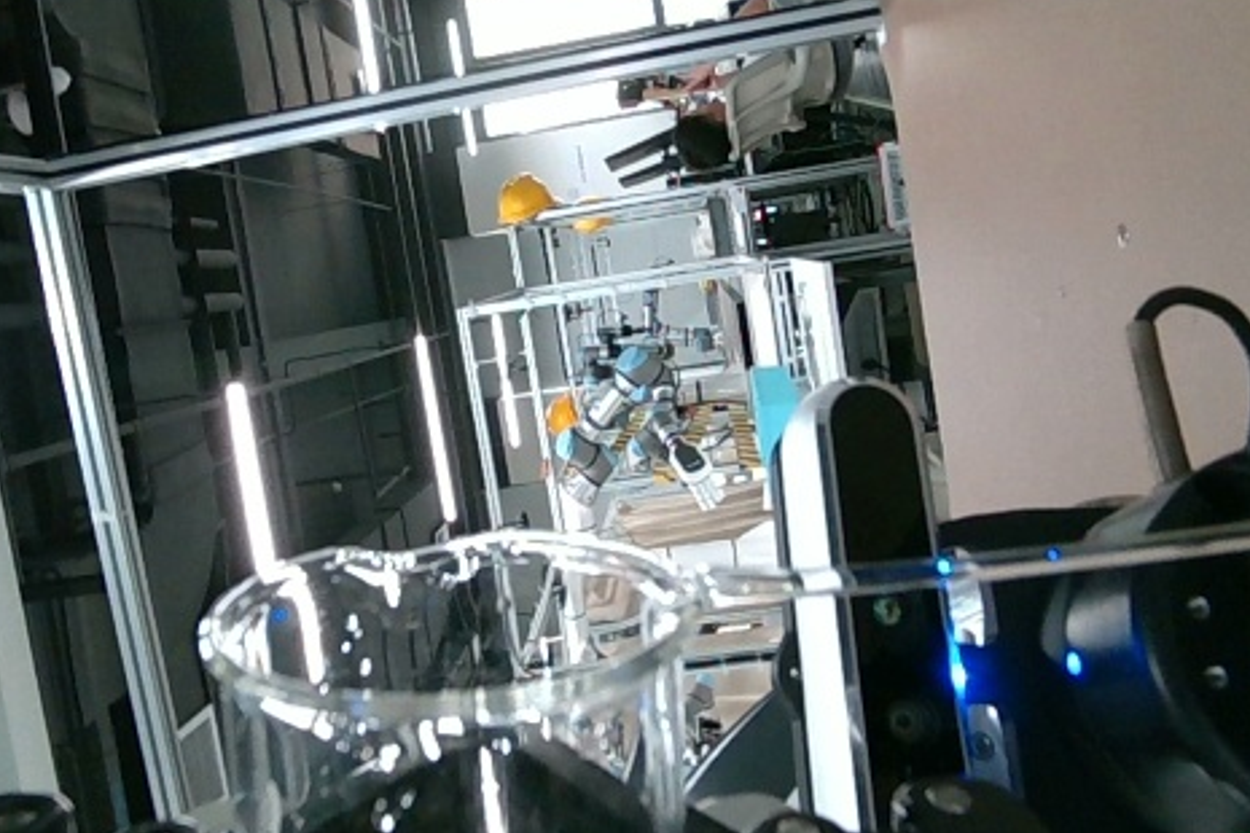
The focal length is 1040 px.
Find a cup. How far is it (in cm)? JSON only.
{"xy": [455, 734], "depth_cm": 9.0}
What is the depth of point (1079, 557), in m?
0.20
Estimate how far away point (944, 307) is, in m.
1.24
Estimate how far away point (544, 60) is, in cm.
133.6
